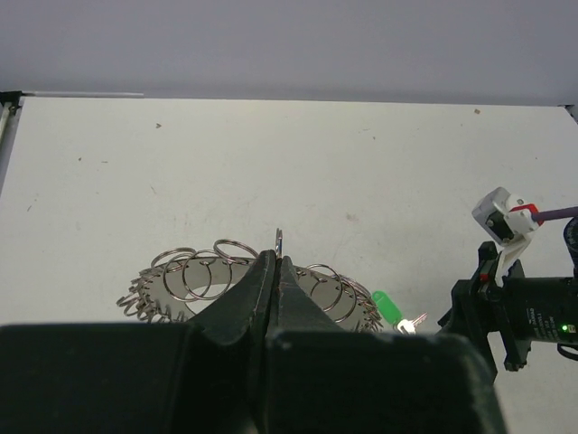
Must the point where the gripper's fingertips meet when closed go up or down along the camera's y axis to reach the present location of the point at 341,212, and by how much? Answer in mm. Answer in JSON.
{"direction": "up", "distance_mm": 31}

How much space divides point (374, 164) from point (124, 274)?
0.431 meters

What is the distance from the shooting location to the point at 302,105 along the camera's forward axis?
66.5cm

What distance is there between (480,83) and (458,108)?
6.1 cm

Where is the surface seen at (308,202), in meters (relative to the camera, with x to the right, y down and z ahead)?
(0.033, -0.028, 0.552)

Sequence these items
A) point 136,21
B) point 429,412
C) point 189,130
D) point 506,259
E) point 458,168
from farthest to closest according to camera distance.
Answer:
point 458,168 > point 189,130 > point 136,21 > point 506,259 > point 429,412

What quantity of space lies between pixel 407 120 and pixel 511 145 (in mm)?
226

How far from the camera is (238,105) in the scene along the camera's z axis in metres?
0.633

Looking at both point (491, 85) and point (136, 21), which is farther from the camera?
point (491, 85)

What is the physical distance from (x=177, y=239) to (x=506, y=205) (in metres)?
0.383

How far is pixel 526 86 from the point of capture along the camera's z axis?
2.494 ft

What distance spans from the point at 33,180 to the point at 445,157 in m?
0.674

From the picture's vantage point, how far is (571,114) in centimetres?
84.5

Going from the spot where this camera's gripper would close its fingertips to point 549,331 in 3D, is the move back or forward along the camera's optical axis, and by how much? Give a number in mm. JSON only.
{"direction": "forward", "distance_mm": 139}

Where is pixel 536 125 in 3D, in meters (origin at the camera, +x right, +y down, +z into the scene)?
(0.544, -0.209, 0.767)

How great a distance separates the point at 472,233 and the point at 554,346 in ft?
0.632

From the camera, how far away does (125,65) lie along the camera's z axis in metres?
0.559

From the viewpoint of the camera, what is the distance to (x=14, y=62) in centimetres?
52.5

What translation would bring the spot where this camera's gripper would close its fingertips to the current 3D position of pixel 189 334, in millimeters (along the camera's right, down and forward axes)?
(-6, -5, -111)

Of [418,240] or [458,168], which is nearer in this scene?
[418,240]

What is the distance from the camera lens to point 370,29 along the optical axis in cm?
57.8

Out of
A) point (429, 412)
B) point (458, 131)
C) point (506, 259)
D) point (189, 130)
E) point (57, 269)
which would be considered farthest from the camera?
point (458, 131)

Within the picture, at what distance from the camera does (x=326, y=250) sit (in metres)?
0.514

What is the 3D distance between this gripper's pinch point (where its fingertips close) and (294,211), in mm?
392

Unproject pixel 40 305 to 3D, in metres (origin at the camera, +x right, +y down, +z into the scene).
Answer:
(-0.288, 0.098, 0.409)

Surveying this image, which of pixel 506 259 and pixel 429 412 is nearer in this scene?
pixel 429 412

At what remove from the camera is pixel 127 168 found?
52.5 centimetres
